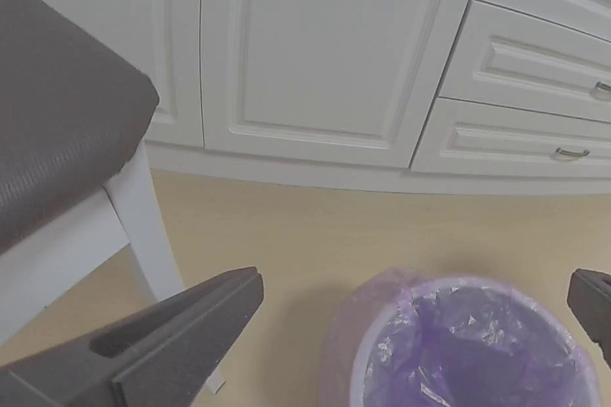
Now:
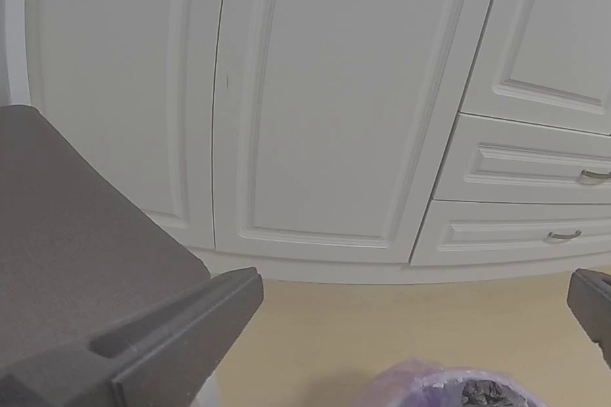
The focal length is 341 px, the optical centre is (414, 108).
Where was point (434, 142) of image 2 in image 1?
[443, 30]
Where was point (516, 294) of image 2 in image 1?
[518, 211]
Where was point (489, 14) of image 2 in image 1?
out of view
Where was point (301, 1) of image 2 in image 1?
out of view
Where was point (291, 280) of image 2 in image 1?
[283, 183]
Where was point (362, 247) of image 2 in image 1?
[360, 147]
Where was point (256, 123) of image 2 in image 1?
[248, 0]
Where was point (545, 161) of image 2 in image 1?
[560, 66]
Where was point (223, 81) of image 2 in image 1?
out of view
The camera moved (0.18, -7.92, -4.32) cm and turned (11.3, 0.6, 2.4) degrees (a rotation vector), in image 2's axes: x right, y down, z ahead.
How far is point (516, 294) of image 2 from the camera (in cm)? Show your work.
Match in image 1: (518, 211)
Lens distortion: too large to triangulate
Depth by eye ≈ 78.8 cm
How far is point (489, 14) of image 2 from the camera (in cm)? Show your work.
Match in image 1: out of view, so can't triangulate
Depth by eye ≈ 53.9 cm
